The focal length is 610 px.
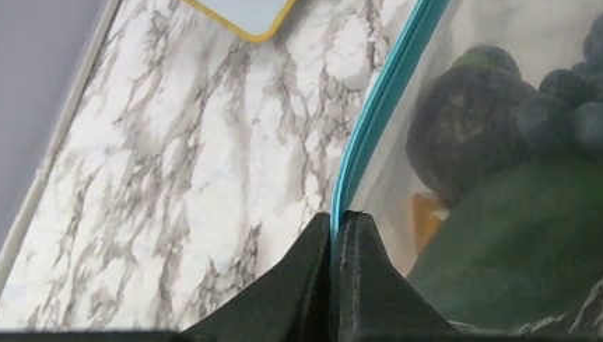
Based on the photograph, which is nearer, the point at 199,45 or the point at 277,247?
the point at 277,247

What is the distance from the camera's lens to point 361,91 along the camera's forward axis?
51.9 centimetres

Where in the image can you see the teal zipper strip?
[414, 45]

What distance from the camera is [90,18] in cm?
81.6

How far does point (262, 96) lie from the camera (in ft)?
1.92

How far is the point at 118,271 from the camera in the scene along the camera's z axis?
0.60 m

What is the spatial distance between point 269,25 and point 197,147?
13.8 cm

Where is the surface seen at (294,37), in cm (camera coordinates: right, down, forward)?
(-0.5, -13.0, 59.0)

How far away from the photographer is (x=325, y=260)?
0.11 meters

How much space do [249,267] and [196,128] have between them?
0.17 metres

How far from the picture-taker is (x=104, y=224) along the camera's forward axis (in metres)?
0.64

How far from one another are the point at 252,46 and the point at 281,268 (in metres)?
0.54

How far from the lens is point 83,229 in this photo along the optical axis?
0.66m

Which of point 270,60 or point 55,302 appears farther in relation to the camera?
point 55,302

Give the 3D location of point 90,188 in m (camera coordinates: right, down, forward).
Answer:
(-0.224, 0.018, 0.678)

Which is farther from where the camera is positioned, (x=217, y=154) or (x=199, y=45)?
(x=199, y=45)

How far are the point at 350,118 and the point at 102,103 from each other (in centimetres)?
34.8

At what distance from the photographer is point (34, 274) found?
0.68 meters
